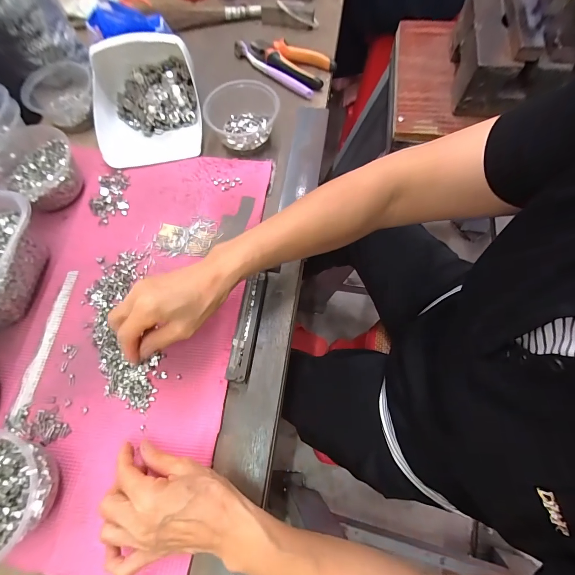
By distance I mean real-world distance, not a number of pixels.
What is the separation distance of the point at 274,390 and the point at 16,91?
569 mm

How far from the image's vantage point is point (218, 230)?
420 millimetres

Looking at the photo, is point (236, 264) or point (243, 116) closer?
point (236, 264)

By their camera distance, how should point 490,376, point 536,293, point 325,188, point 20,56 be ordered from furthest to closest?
point 20,56 > point 325,188 > point 490,376 > point 536,293

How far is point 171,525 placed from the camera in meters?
0.233

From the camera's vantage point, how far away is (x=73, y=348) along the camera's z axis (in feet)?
1.158

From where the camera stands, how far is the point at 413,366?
0.389 m

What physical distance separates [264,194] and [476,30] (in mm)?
426

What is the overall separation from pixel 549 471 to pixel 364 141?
2.895 feet

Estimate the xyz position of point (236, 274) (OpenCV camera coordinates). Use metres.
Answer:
(-0.051, -0.011, 0.299)

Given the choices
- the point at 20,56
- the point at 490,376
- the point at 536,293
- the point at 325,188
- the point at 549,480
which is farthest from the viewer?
the point at 20,56

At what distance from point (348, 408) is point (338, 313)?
0.611 metres

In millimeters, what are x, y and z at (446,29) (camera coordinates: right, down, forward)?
(302, -492, 645)

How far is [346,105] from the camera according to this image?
4.352 ft

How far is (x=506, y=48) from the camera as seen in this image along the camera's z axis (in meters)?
0.499

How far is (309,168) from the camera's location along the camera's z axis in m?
0.470

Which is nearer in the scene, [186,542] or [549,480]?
[549,480]

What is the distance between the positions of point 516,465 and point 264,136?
46.8cm

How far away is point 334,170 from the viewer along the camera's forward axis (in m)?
1.002

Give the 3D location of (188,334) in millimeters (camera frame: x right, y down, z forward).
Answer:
(-99, 48, 297)

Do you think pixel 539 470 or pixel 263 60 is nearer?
pixel 539 470

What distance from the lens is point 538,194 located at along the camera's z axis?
24.8cm

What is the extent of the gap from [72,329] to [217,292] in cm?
21.6
